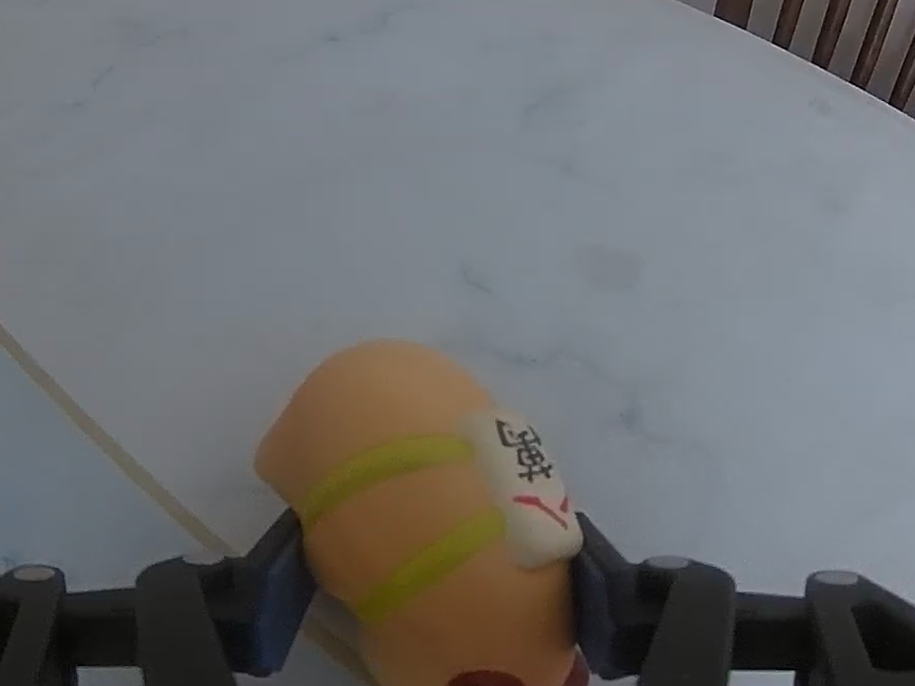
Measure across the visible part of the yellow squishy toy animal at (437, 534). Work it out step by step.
Actual size ≈ 4.1 cm
Edges: (330, 593), (558, 468)
Size in the image = sqrt((558 - 330)^2 + (593 - 468)^2) = 260 px
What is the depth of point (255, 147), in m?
0.255
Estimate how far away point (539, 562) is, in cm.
10.9
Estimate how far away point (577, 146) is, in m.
0.258
